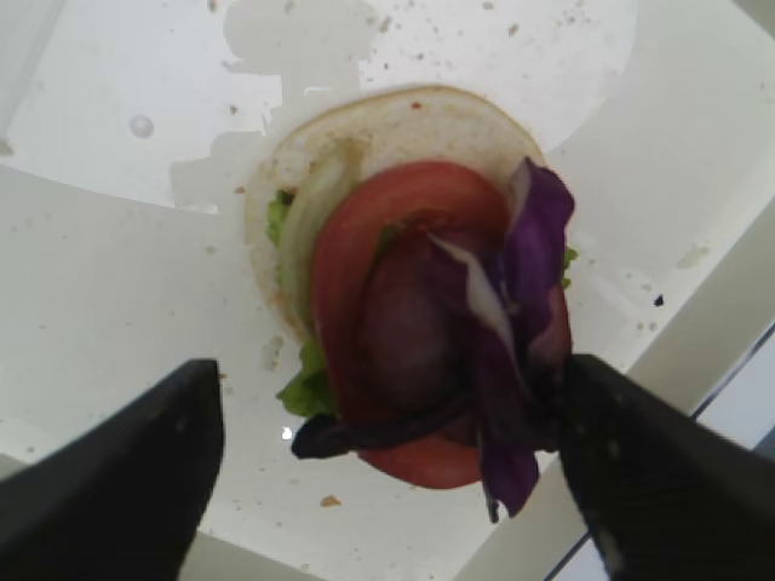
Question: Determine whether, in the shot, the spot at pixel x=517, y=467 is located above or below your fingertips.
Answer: In the shot, the spot at pixel x=517, y=467 is below the fingertips.

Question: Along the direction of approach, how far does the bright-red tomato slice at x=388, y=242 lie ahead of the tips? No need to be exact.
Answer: The bright-red tomato slice at x=388, y=242 is 4 cm ahead.

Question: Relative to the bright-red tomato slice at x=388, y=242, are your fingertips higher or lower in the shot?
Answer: In the shot, the fingertips appear lower than the bright-red tomato slice at x=388, y=242.

